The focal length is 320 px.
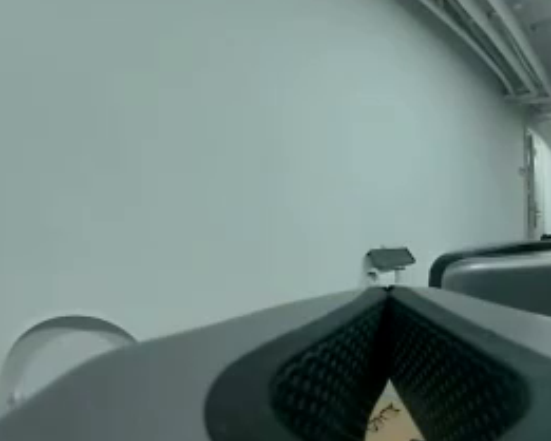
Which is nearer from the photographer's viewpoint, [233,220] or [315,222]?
[233,220]

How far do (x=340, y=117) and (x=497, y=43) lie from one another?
1321 mm

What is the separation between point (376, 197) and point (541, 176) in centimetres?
263.0

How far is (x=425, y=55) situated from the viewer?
4.919ft

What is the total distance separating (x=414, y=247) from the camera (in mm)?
1527

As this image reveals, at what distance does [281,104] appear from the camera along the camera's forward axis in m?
1.088

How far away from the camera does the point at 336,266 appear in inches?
50.12

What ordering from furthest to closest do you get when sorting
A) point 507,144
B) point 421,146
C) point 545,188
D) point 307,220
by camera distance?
point 545,188, point 507,144, point 421,146, point 307,220

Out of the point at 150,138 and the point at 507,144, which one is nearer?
the point at 150,138

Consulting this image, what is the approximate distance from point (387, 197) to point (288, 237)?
542 mm

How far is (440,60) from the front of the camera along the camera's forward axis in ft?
5.181

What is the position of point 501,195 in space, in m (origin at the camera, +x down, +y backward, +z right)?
(-0.127, -2.099, 1.750)

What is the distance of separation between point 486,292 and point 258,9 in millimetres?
1179

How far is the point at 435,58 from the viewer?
1.546 metres

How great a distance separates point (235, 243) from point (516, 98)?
8.628 ft

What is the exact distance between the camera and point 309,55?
1119mm

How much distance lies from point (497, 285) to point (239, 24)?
3.669 feet

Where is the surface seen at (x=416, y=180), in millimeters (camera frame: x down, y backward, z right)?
(-187, -1508, 707)

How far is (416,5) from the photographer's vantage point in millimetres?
1436

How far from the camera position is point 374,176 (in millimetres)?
1345

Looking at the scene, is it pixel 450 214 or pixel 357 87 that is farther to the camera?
pixel 450 214

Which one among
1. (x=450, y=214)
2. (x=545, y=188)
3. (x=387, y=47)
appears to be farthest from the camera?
(x=545, y=188)

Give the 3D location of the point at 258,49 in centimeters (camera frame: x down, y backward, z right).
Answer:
(-57.3, -101.9, -8.6)
